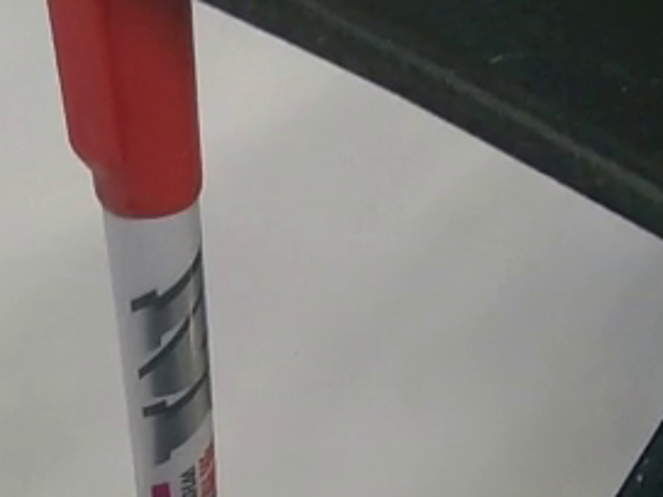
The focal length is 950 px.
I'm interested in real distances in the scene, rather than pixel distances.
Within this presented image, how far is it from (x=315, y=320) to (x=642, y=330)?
19.1 centimetres

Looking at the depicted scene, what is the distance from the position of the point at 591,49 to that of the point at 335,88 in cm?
32.2

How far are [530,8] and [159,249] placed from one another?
0.04 metres

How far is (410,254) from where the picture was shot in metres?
0.39

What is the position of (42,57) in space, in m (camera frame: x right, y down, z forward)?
(-0.097, -0.064, 0.321)

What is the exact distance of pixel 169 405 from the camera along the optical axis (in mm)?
103

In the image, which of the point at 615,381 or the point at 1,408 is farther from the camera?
the point at 615,381

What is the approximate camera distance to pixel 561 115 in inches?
3.25

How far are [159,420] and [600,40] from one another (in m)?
0.06

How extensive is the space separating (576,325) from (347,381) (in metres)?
0.14

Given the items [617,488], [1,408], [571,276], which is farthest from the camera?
[571,276]

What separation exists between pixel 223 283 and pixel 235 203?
0.03 meters

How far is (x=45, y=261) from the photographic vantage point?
0.961 feet

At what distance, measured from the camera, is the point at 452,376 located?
378 millimetres

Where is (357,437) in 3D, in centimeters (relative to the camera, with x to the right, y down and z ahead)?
(0.9, 6.8, 33.9)

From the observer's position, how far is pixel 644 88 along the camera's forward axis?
82 millimetres

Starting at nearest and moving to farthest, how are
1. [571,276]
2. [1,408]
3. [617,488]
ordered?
[1,408]
[617,488]
[571,276]

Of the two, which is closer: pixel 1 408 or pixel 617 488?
pixel 1 408

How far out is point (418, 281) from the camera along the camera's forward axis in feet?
1.27

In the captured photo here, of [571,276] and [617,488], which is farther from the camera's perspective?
[571,276]

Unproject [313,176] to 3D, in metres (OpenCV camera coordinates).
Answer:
(-0.008, -0.027, 0.374)

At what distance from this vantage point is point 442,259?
1.311ft

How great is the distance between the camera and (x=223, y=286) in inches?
12.98
